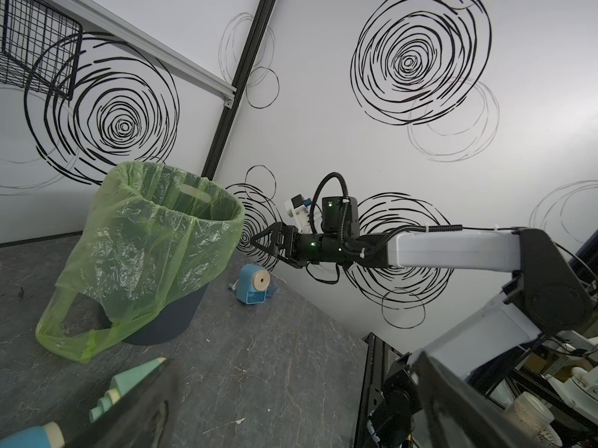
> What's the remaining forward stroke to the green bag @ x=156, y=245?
21.7 cm
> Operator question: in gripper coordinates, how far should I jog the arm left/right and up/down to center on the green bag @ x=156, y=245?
left: 18.2 cm and down: 7.8 cm
